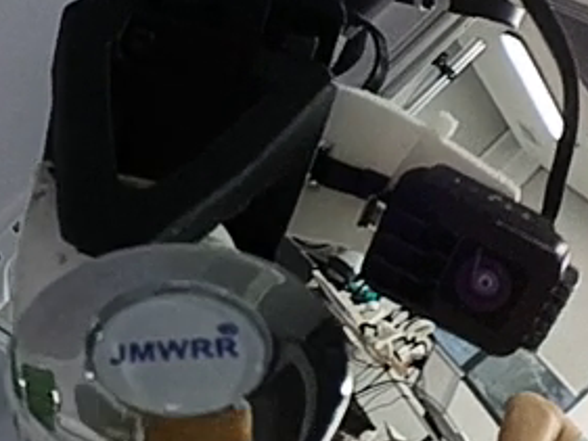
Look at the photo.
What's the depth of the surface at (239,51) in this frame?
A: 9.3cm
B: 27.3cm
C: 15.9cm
C: 15.9cm
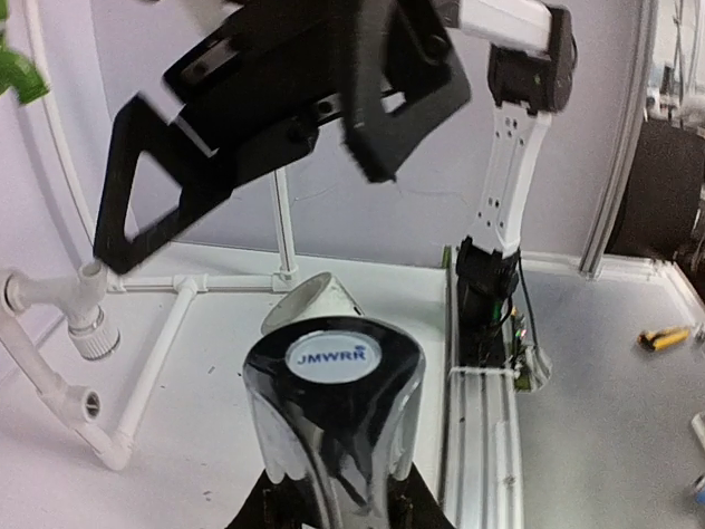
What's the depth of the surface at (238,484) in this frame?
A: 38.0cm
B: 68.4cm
A: 38.0cm
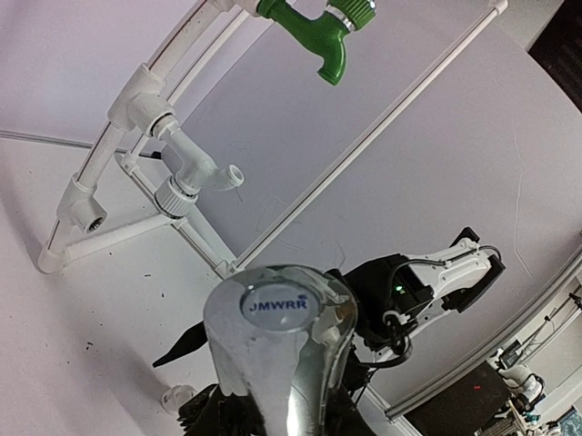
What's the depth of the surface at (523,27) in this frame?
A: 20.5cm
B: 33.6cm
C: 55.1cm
C: 55.1cm
